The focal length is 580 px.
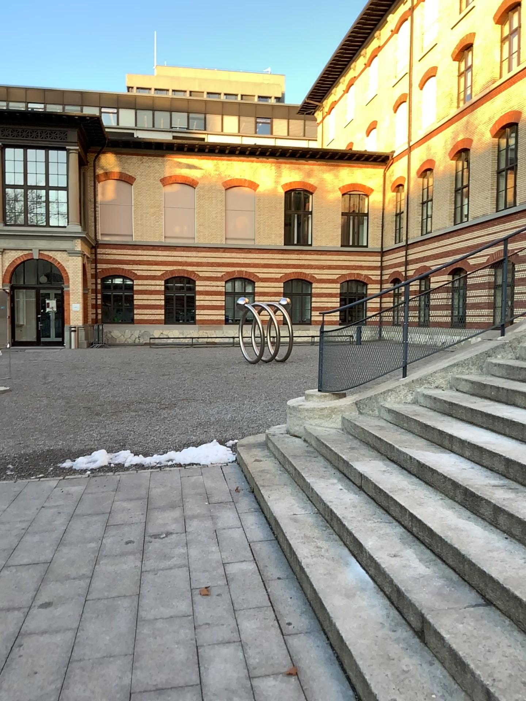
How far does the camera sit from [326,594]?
304cm

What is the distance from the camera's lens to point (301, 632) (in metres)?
2.91

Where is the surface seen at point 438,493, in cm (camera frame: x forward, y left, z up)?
(365, -111, -94)

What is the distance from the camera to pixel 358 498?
3998 millimetres

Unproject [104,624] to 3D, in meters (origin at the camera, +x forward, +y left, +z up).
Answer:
(3.05, 0.83, -1.48)

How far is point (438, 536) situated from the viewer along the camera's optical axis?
313 cm

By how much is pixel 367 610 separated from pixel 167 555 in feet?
5.11

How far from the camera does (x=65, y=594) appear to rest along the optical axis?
3357 mm

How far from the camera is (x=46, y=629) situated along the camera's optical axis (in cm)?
300

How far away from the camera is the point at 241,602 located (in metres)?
3.22

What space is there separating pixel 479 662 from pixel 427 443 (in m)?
2.38

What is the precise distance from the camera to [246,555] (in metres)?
3.80

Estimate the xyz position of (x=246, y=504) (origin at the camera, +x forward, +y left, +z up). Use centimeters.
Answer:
(469, 12, -130)

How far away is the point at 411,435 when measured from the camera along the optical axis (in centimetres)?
479

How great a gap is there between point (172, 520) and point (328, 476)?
1.25 meters

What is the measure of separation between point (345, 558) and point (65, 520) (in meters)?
2.15
